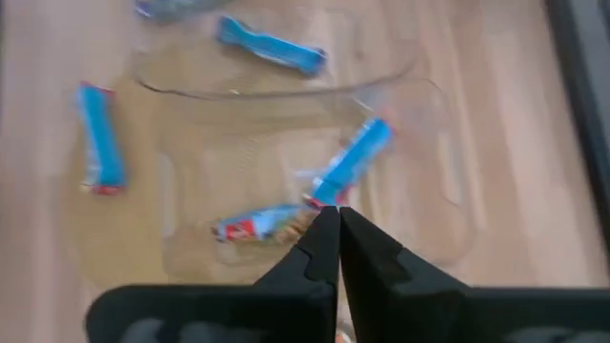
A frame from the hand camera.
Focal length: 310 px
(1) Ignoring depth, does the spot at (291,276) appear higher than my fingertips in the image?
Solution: No.
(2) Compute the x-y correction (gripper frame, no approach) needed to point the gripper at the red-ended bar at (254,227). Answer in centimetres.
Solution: It's 6.4cm left and 11.1cm down in the gripper's frame.
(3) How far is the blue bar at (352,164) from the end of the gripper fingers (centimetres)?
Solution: roughly 23.7cm
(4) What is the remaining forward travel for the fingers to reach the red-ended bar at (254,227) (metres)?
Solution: 0.184m more.
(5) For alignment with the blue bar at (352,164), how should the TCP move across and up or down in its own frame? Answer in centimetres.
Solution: In the end effector's frame, pointing the fingers straight at the blue bar at (352,164) calls for a shift of 4.1cm right and 5.7cm down.
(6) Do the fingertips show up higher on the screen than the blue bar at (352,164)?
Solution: No.
